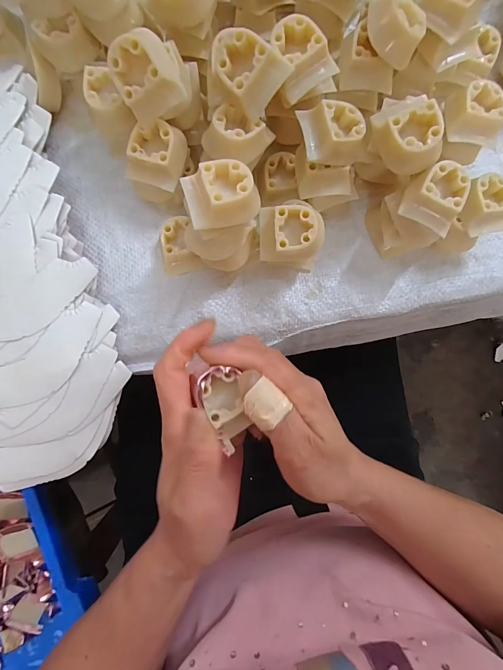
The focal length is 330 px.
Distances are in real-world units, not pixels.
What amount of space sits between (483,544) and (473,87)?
0.31m

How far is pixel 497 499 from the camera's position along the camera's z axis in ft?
3.20

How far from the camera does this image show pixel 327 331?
0.937ft

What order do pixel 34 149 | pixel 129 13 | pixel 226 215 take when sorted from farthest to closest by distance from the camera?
1. pixel 34 149
2. pixel 129 13
3. pixel 226 215

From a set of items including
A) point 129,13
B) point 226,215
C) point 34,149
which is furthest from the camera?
point 34,149

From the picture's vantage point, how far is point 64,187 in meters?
0.27

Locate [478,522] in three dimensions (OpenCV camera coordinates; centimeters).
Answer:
(15.3, 12.7, 22.4)

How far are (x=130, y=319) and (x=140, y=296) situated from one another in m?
0.02

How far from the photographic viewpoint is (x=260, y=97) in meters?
0.21

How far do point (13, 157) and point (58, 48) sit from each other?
8.5cm

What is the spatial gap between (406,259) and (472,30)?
0.16 meters

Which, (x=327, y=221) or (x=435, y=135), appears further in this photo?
(x=327, y=221)

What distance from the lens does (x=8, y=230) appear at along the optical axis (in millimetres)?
233

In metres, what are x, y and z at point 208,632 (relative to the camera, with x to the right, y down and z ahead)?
(-0.029, 0.198, 0.220)

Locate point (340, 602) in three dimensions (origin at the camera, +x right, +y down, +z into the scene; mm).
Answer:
(58, 173, 214)

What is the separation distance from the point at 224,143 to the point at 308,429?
0.19m

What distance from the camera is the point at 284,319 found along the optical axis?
0.27 m

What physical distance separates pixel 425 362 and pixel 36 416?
1.01 m

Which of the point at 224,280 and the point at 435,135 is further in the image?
the point at 224,280

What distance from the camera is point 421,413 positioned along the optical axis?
98.0cm

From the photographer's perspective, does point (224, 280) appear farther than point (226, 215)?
Yes

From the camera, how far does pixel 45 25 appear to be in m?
0.24

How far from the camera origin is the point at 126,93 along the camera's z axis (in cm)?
20.8
